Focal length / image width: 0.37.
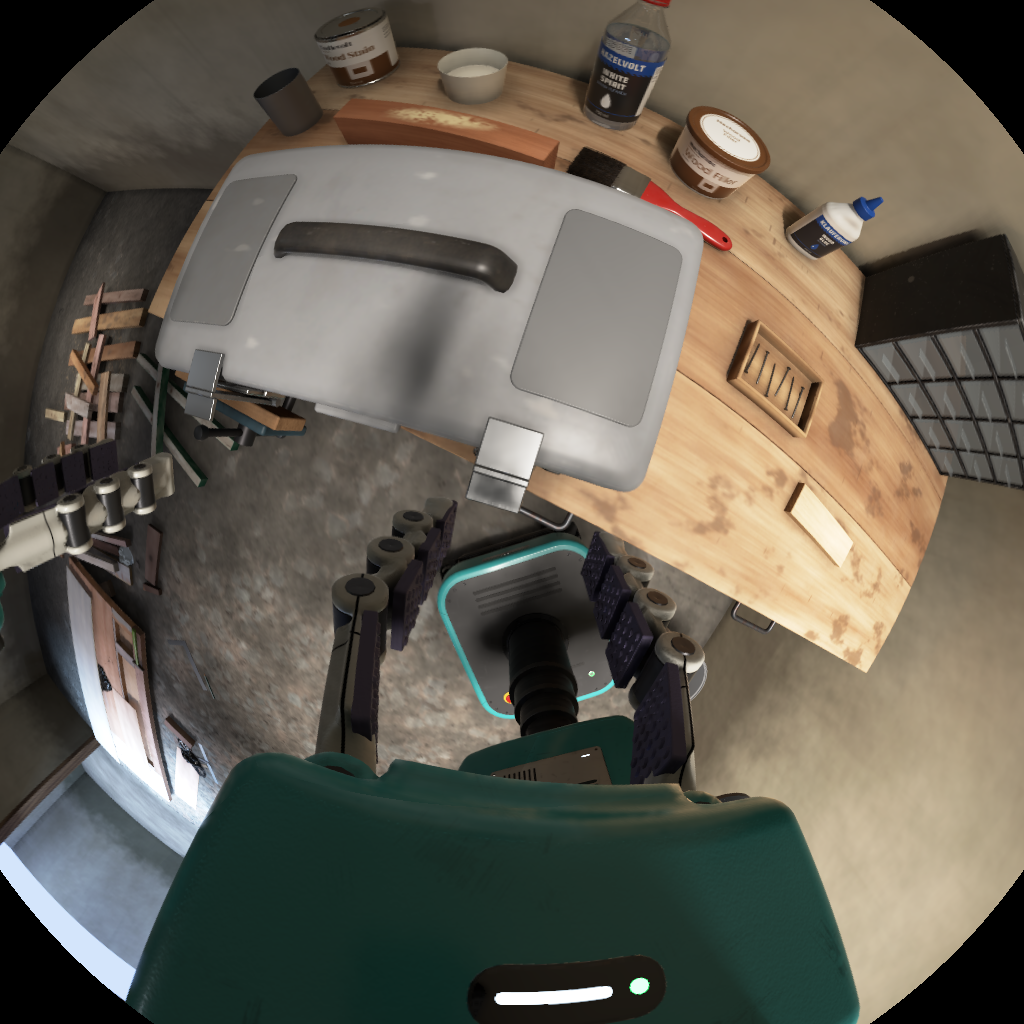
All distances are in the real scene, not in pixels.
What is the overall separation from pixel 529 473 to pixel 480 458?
1.11 inches

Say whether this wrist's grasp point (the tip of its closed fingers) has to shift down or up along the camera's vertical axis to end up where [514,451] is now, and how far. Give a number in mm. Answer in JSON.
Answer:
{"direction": "up", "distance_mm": 51}

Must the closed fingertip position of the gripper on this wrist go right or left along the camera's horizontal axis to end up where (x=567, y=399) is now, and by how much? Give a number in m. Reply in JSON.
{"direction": "right", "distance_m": 0.027}

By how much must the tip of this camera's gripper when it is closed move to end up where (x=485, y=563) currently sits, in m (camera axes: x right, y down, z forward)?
(-0.076, 0.123, 0.874)

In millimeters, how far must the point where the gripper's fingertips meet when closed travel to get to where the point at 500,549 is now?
970

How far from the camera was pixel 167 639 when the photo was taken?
4.292 feet

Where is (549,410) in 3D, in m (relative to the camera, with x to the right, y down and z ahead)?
(0.021, -0.057, 0.205)

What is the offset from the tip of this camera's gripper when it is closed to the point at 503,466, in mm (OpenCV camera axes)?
(-8, -43, 57)

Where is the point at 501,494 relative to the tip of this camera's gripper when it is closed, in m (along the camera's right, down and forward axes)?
(-0.010, -0.028, 0.063)

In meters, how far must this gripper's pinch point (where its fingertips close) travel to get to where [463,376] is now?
0.111

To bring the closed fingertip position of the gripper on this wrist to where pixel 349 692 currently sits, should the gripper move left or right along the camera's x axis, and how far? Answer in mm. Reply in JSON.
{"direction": "left", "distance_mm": 34}

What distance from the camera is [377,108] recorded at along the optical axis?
236mm

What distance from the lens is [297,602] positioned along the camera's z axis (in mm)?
1275

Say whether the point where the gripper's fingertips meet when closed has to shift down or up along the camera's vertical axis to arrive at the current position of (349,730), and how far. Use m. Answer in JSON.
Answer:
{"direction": "down", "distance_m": 0.022}

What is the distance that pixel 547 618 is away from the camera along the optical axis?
1.038m

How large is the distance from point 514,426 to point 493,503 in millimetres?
45

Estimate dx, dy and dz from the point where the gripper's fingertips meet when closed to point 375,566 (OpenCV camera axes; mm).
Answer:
(-44, -2, -43)

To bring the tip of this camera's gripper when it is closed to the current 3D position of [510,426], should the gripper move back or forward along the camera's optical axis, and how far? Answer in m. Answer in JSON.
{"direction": "forward", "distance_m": 0.053}

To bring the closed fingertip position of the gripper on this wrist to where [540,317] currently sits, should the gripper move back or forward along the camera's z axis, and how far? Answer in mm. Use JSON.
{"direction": "forward", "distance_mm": 44}
